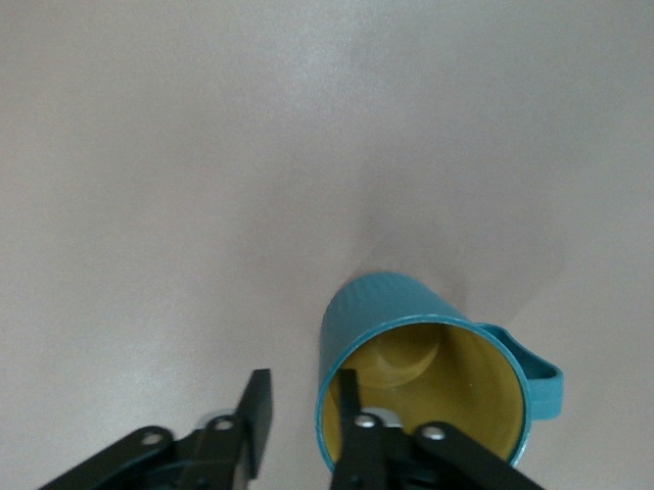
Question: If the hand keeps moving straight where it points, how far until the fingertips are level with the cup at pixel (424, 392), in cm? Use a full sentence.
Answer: Along the gripper's pointing direction, the cup at pixel (424, 392) lies ahead of the fingertips by 4.7 cm.

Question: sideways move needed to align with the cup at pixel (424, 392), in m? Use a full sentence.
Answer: To line the gripper up with the cup at pixel (424, 392), it needs to move 0.063 m right.

